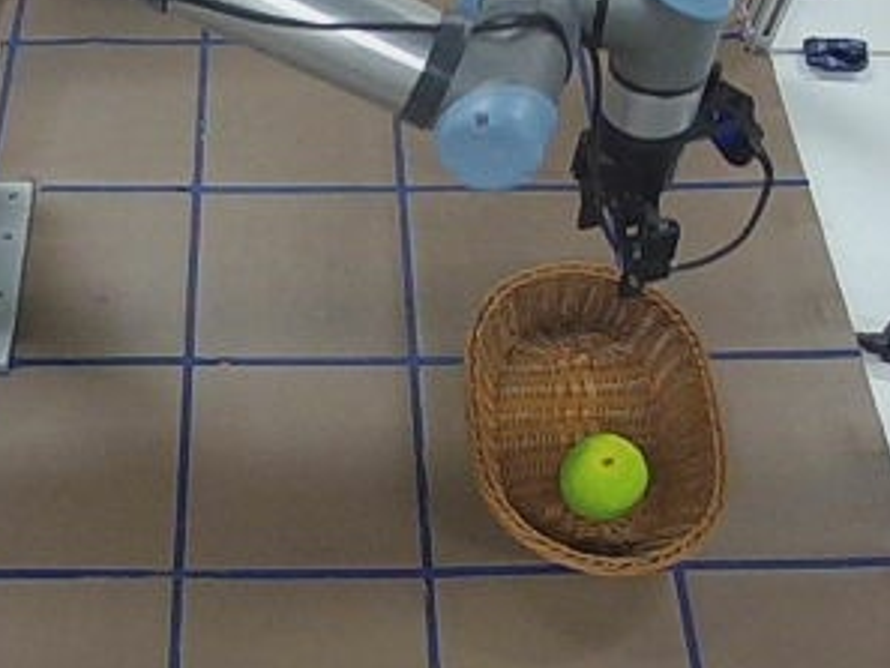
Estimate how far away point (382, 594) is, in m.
1.052
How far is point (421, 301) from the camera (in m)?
1.223
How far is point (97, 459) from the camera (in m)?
1.126
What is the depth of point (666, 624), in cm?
103.4
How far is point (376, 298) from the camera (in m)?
1.224
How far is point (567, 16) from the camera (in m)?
0.771
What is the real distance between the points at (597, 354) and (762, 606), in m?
0.298
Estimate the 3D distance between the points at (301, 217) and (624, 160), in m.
0.461
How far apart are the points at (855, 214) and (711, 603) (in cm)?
61.6
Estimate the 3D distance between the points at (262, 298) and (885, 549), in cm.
67.8
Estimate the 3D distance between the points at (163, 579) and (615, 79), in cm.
59.7
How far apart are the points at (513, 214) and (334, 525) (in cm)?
44.5
